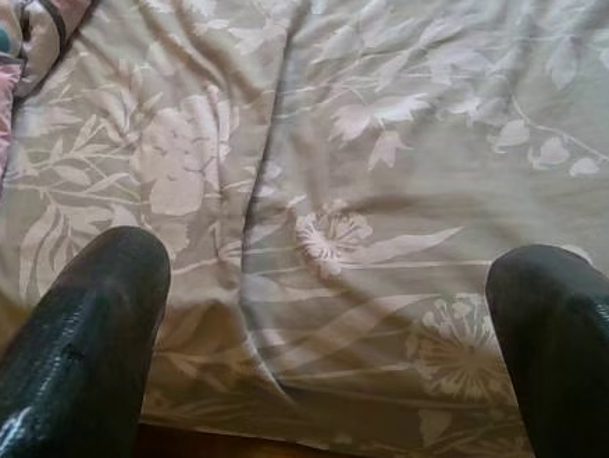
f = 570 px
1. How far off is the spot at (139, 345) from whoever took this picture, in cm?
It's 8.2 cm away.
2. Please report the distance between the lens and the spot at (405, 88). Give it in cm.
Roughly 42.4 cm from the viewpoint.
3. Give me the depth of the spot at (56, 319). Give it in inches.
It's about 2.6 in away.
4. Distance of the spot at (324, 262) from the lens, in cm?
About 38.6 cm from the camera.
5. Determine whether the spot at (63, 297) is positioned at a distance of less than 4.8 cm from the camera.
nope
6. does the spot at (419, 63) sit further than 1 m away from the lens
nope
